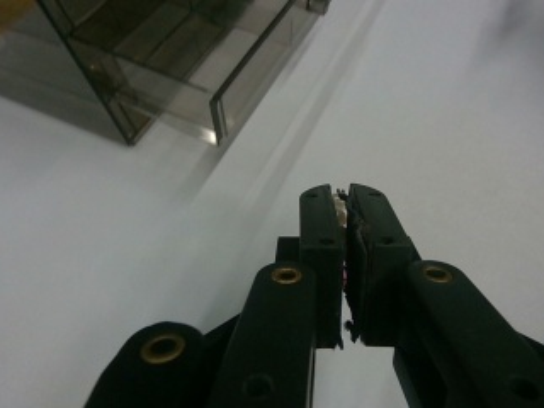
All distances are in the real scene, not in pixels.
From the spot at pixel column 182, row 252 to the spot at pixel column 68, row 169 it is 89 mm.
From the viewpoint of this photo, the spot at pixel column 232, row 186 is 210 mm away.
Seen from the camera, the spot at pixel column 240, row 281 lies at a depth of 183 mm.
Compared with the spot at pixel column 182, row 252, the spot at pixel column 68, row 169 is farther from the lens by 29 mm.
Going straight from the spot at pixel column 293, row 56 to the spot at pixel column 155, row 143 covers 112 mm.
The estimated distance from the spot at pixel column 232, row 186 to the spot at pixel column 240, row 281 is 55 mm.
